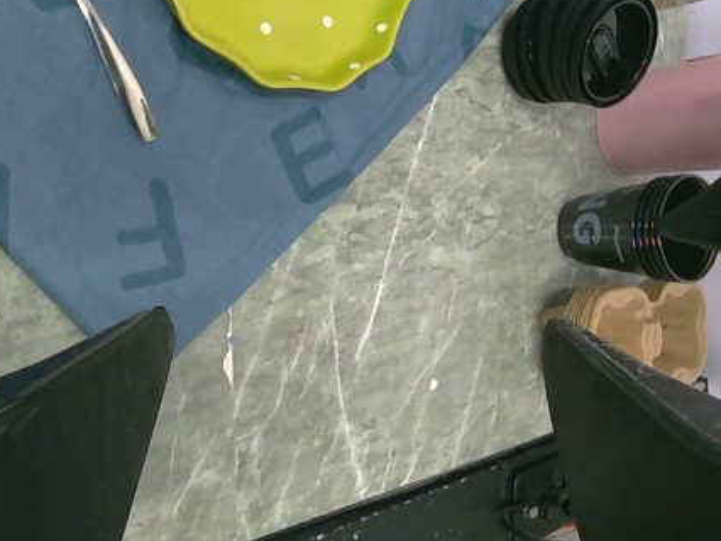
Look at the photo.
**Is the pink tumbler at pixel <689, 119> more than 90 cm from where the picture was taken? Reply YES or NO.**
NO

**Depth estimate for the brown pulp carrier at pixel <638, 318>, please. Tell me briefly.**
Somewhere near 59.8 cm.

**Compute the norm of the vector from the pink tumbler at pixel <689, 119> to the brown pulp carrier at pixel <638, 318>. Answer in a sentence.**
That's roughly 18.6 cm.

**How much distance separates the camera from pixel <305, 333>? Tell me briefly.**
Somewhere near 44.2 cm.

